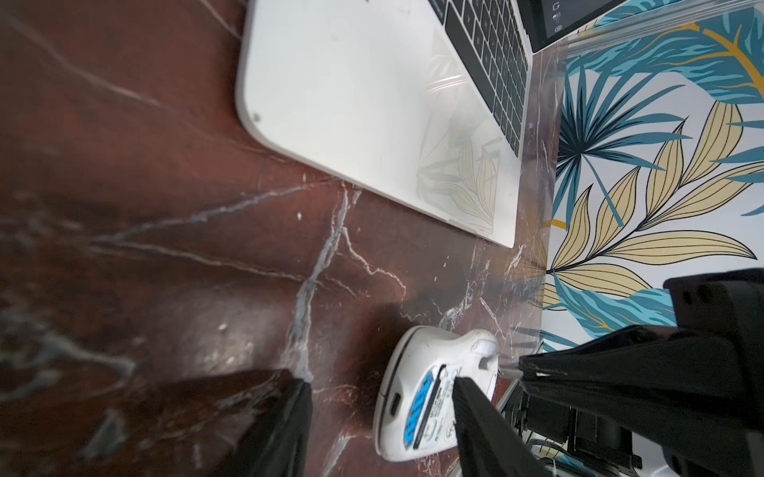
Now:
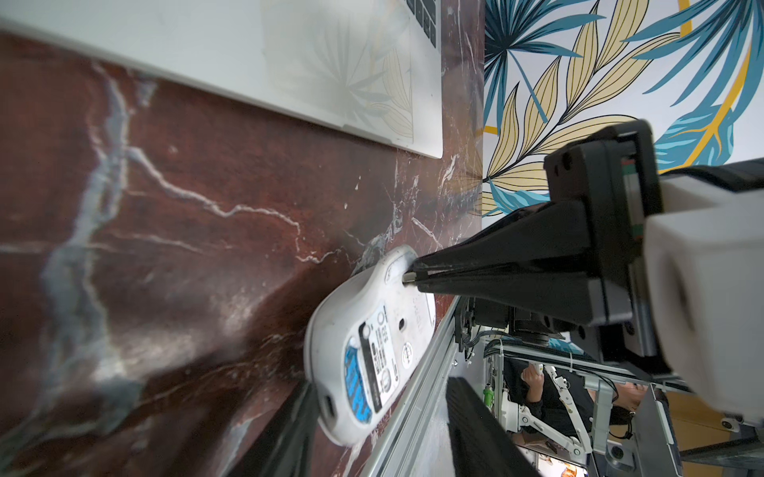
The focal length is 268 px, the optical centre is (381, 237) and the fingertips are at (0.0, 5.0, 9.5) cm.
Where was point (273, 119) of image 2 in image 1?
[407, 212]
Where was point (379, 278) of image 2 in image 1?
[467, 343]
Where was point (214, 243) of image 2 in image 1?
[362, 292]
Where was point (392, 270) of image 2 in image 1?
[478, 346]
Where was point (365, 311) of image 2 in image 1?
[450, 357]
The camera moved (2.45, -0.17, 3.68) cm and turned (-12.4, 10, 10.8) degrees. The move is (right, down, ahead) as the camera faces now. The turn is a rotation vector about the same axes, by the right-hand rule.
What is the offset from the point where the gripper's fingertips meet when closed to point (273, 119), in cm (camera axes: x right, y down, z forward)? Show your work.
Same point in image 1: (407, 212)
Lens distortion: small
Corrected for the turn = (407, 212) rotated by (12.4, -10, -10.8) degrees = (349, 151)
Parallax in x = 349 - 273 = 76 px
Pixels from centre = 349 - 381 = -32 px
Depth = (focal length * move right - pixels from centre * move ahead) / parallax = (268 * 2.45 - (-32) * 3.68) / 76 = (656.6 - (-117.76)) / 76 = 774.36 / 76 = 10.2 cm
Right of the camera ≈ -4.1 cm
Down from the camera ≈ -4.2 cm
Offset = (right, down, depth) - fingertips = (-4.1, -4.2, 10.2) - (0.0, 5.0, 9.5) = (-4.1, -9.2, 0.7) cm
Between the fingers? no
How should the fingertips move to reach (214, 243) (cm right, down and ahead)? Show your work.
Same point in image 1: (362, 292)
Lens distortion: small
Corrected for the turn = (362, 292) rotated by (12.4, -10, -10.8) degrees = (320, 241)
Parallax in x = 320 - 214 = 106 px
Pixels from centre = 320 - 381 = -61 px
Depth = (focal length * move right - pixels from centre * move ahead) / parallax = (268 * 2.45 - (-61) * 3.68) / 106 = (656.6 - (-224.48)) / 106 = 881.08 / 106 = 8.3 cm
Right of the camera = (x - centre x) * depth / focal length = (214 - 381) * 8.3 / 268 = -5.2 cm
Down from the camera = (y - centre y) * depth / focal length = (243 - 237) * 8.3 / 268 = 0.2 cm
Offset = (right, down, depth) - fingertips = (-5.2, 0.2, 8.3) - (0.0, 5.0, 9.5) = (-5.2, -4.8, -1.2) cm
Between the fingers? no
